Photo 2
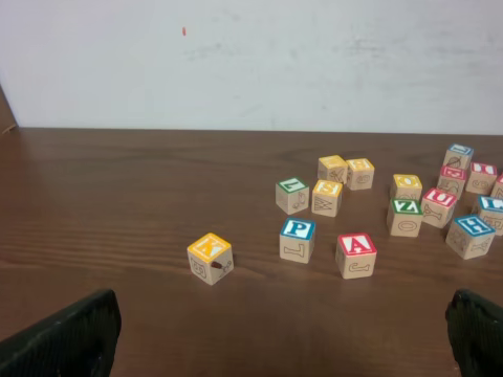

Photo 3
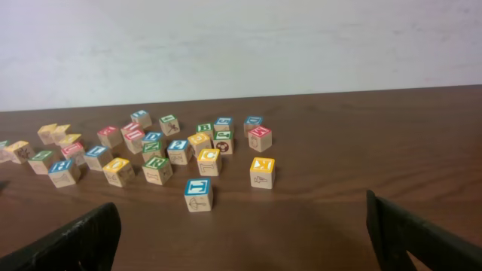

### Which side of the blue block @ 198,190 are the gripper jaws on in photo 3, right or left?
Right.

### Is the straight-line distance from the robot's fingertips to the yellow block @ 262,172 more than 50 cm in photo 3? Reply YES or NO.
NO.

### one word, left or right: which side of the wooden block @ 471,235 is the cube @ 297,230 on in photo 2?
Left.

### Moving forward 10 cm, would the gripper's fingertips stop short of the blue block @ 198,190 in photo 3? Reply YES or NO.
YES.

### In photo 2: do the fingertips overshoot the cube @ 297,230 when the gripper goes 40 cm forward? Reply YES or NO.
YES.

